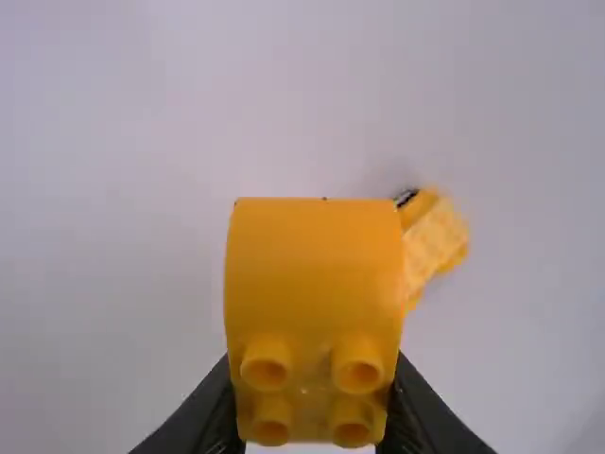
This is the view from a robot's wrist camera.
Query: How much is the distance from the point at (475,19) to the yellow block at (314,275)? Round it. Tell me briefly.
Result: Close to 13 in.
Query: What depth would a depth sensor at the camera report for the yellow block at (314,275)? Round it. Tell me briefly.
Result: Maybe 3 in.
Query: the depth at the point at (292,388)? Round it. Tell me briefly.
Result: Depth: 3 in.
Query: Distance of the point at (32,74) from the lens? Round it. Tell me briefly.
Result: About 9 in.
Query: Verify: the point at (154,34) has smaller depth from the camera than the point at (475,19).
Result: yes
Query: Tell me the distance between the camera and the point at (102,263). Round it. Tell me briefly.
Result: It's roughly 9 in from the lens.
